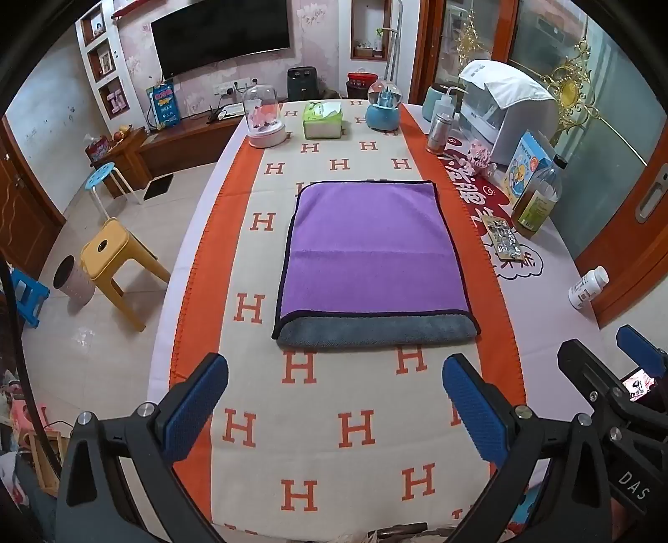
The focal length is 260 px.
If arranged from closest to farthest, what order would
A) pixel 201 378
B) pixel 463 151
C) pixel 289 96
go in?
pixel 201 378 → pixel 463 151 → pixel 289 96

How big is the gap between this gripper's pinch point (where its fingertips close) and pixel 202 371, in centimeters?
6.6

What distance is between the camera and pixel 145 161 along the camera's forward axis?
1673 mm

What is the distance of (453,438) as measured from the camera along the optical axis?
0.267 metres

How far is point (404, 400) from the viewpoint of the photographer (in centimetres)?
29.9

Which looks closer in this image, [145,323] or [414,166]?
[414,166]

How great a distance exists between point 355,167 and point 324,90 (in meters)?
1.721

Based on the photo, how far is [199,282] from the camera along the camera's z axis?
391 mm

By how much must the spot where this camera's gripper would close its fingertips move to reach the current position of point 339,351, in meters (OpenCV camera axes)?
(0.009, 0.058, 0.205)

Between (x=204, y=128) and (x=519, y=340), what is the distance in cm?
219.7

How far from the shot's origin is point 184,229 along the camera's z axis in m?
1.481

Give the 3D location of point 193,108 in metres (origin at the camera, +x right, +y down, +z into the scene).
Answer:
(-1.262, -1.579, 1.679)

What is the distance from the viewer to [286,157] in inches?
22.44

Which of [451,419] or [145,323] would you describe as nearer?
[451,419]

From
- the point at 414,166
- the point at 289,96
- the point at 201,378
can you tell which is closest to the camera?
the point at 201,378

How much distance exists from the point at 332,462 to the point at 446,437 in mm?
151

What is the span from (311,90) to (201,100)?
103.1 centimetres

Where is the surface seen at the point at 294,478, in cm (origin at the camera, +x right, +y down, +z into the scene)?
(-4.7, 24.2, 24.7)

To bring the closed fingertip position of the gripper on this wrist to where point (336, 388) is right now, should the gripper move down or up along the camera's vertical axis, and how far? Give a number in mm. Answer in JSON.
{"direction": "down", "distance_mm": 100}

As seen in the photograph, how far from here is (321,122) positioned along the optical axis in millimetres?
571

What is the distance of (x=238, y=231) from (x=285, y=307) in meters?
0.186

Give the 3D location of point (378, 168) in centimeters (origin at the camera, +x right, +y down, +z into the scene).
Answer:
(10.7, -26.3, 54.2)

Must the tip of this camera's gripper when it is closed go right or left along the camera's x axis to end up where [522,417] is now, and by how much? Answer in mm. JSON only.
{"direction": "right", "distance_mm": 64}

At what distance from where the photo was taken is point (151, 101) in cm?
141.0

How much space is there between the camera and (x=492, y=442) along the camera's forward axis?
0.061m

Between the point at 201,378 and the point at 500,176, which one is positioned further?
the point at 500,176

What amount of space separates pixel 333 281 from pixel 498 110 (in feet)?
2.095
